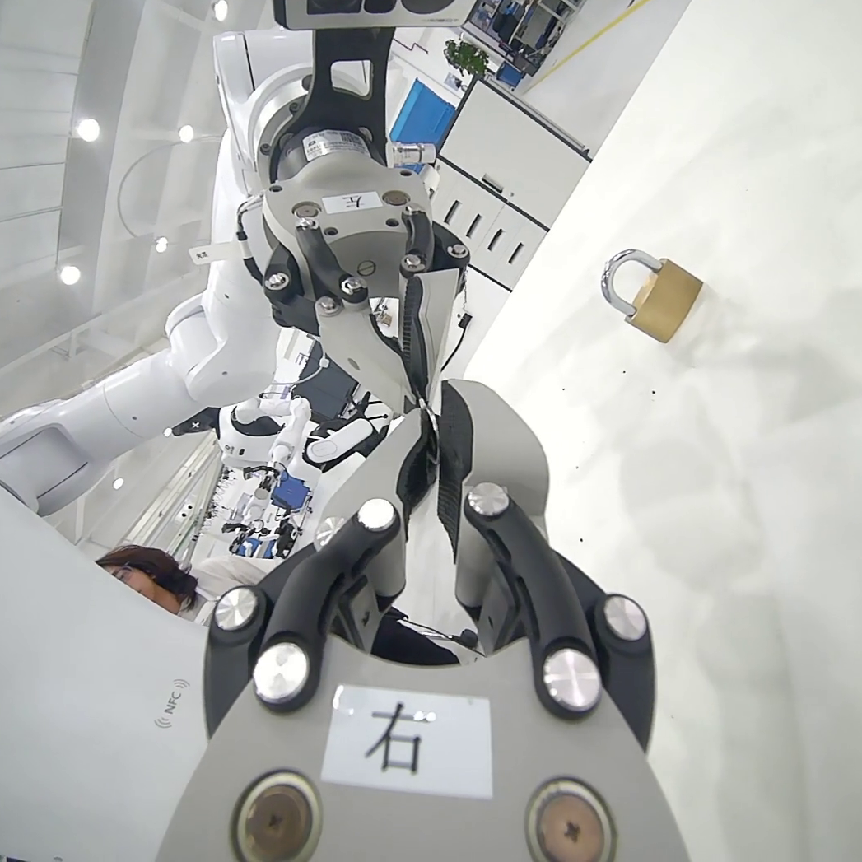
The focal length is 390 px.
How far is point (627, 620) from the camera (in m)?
0.068
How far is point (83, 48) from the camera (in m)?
2.627
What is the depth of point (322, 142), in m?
0.182
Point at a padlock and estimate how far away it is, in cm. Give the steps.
Pixel: (663, 301)
Endpoints: (627, 321), (665, 259)
Apparent size = sqrt((665 - 627)**2 + (321 - 259)**2) = 73 px
Physical size ~ 4.3 cm
Distance from the camera = focal length * physical size / apparent size = 390 * 4.3 / 73 = 23.0 cm
